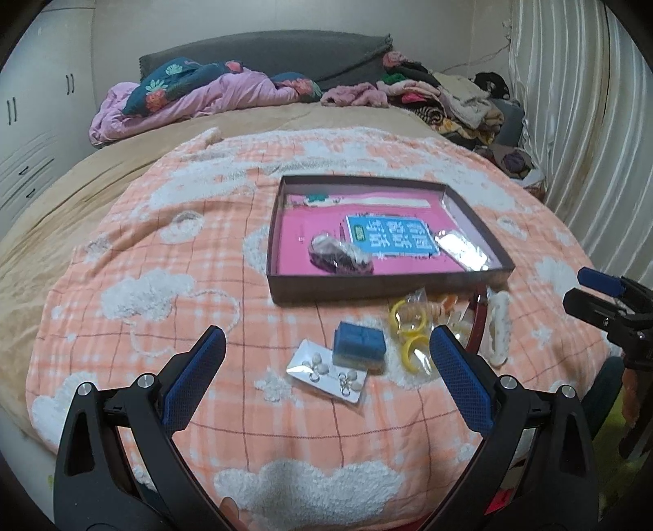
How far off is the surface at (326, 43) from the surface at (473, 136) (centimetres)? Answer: roughly 136.7 cm
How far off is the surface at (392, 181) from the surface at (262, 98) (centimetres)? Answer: roughly 123.3 cm
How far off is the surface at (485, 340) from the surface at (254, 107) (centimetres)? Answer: roughly 154.6 cm
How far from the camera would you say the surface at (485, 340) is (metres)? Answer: roughly 0.219 m
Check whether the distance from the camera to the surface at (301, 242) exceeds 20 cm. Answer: yes
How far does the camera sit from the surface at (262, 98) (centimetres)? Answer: roughly 121.9 cm
